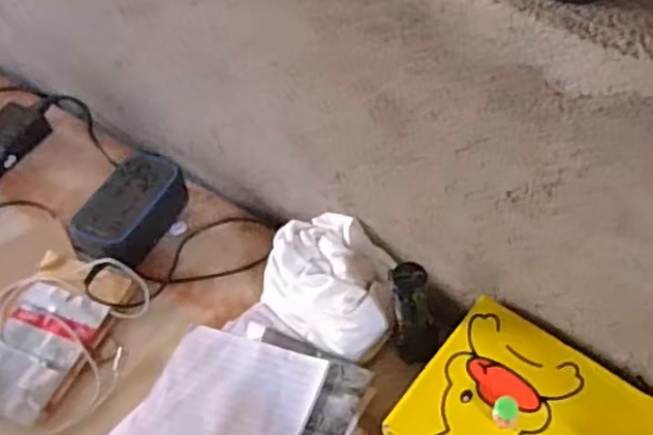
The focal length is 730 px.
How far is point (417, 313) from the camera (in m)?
0.80
